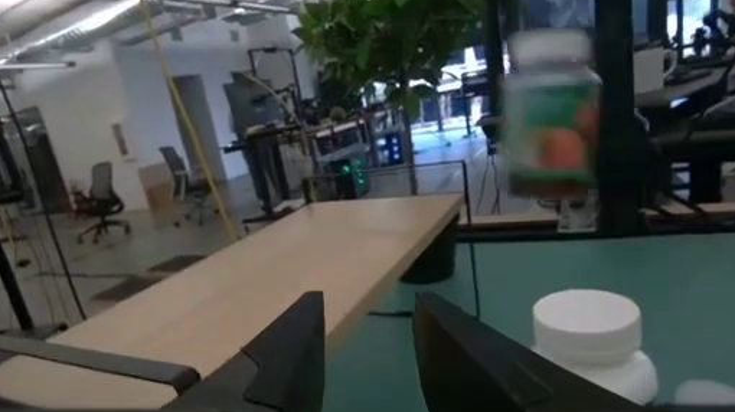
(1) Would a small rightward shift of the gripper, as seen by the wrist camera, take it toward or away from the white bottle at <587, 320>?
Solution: toward
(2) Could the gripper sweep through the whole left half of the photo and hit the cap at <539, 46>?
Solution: no
